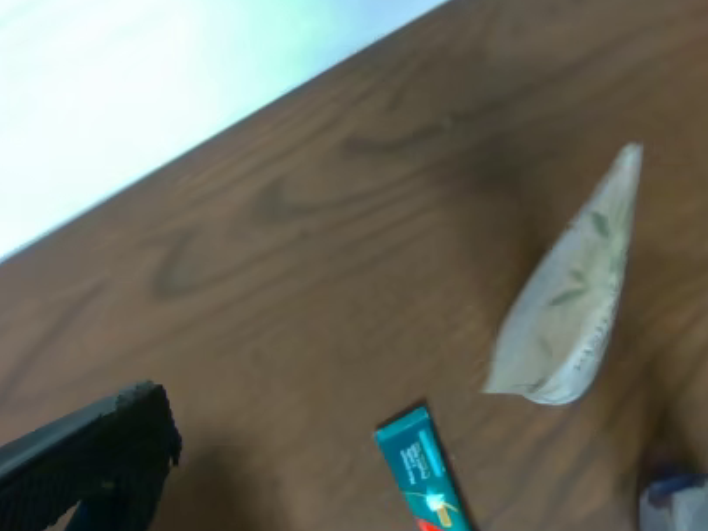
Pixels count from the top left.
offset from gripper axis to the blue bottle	9.4 cm to the right, 11.7 cm down
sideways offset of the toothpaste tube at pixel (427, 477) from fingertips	0.5 cm to the left
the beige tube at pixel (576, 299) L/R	right
